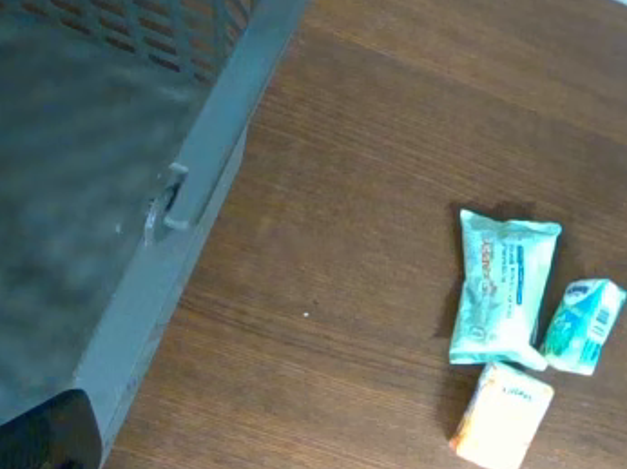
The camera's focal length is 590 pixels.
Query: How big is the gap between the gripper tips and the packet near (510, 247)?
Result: Approximately 40.8 cm
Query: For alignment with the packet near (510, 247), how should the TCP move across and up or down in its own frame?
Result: Right: 9.7 cm / down: 17.0 cm
